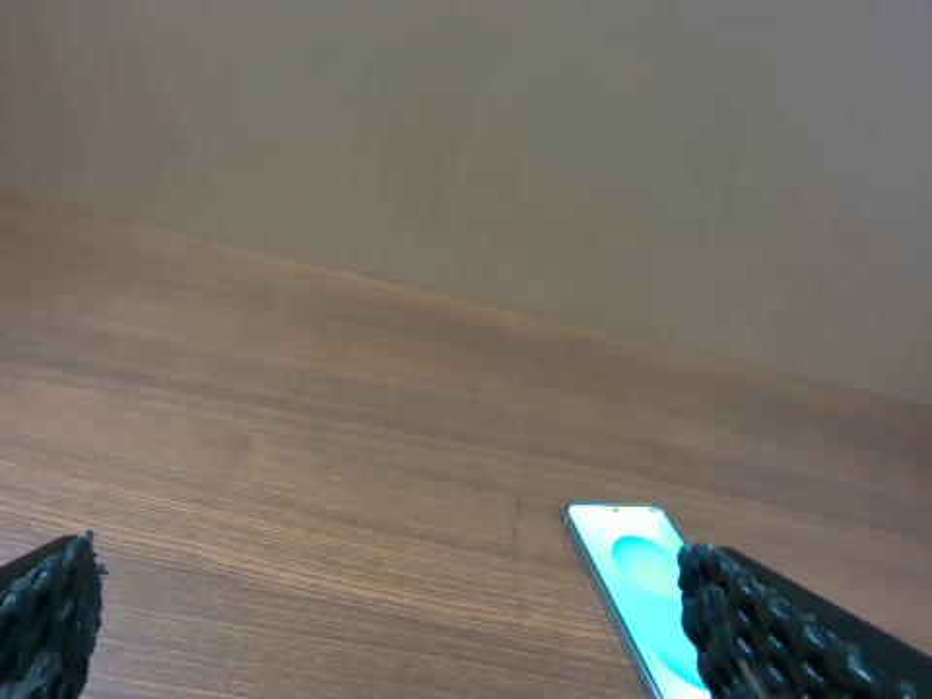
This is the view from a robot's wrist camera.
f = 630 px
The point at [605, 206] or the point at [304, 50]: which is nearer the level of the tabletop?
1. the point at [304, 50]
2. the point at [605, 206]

2

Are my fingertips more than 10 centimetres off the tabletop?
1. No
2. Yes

2

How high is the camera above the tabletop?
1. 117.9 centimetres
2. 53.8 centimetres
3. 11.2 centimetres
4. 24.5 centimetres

4

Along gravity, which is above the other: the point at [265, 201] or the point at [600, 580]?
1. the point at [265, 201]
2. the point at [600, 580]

1

